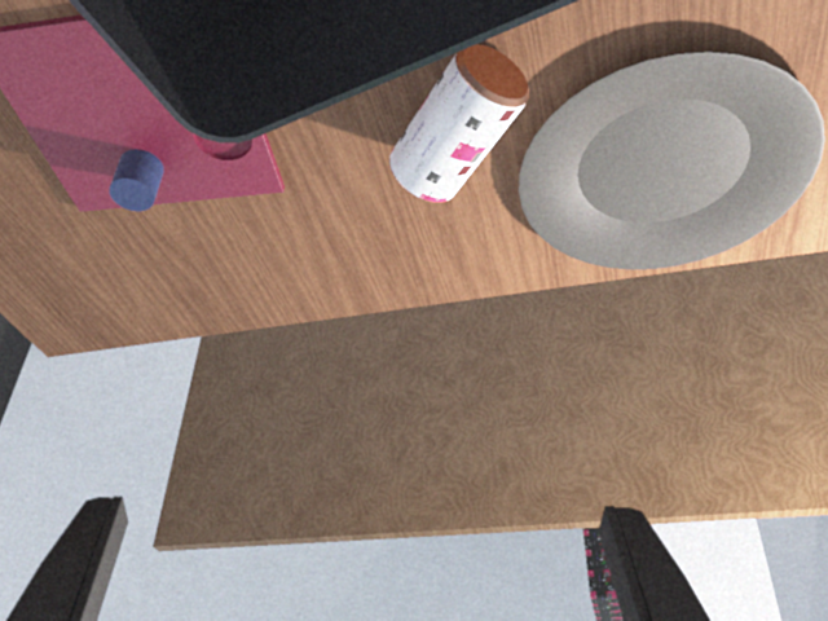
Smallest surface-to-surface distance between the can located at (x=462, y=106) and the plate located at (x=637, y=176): 38 mm
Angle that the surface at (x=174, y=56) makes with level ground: 90°
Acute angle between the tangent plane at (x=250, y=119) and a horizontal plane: 90°
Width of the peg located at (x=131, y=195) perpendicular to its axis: 41 mm
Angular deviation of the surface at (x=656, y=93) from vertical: 73°
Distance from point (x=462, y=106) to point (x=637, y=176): 213 mm
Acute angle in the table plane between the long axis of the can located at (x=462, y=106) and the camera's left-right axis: 62°
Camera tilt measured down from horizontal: 38°
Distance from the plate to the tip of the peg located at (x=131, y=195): 39 mm
